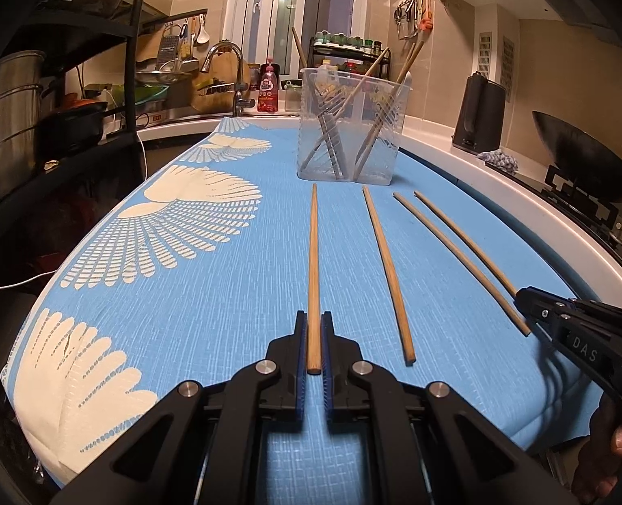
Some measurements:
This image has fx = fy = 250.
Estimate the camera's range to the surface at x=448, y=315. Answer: Close to 136 mm.
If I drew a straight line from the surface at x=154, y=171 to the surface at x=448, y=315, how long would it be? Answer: Somewhere around 891 mm.
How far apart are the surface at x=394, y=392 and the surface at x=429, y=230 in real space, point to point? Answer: Around 208 mm.
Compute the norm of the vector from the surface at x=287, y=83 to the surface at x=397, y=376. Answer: About 1354 mm apart.
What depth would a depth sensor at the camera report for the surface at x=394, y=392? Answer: 61 mm from the camera.
